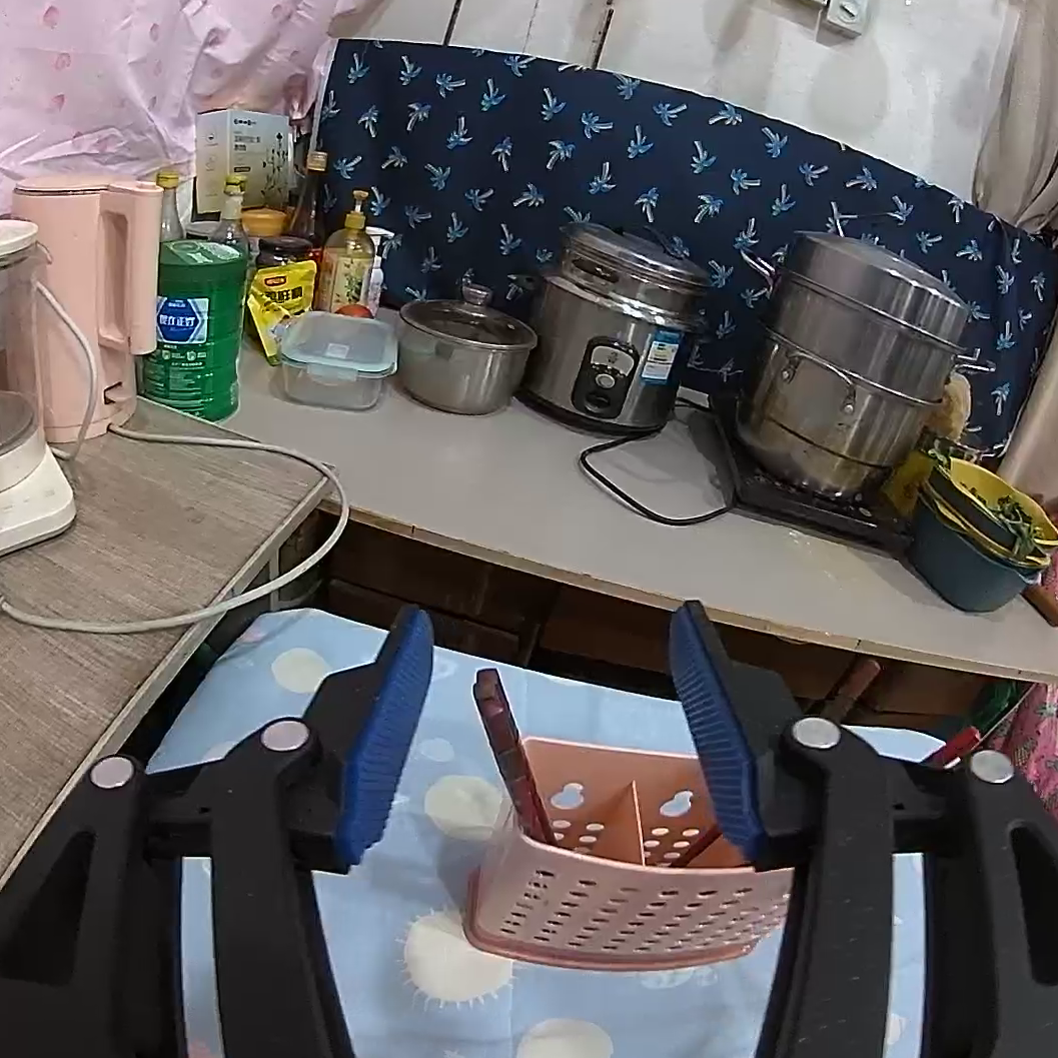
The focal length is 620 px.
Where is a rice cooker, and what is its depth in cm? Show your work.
Pixel: (616, 317)
Edges: (534, 303), (686, 357)
Span in the image = √((686 - 534)² + (357 - 303)²) = 161 px
Actual span ≈ 22.6 cm
Distance = focal length × actual span / span in the image = 620 × 22.6 / 161 = 87.0 cm
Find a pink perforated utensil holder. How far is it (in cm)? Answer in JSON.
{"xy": [594, 900], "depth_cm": 22.8}
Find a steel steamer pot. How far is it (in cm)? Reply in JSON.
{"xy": [860, 344], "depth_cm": 67.5}
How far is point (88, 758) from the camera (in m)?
0.236
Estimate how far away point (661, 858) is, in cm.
29.5
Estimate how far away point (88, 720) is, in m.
0.256
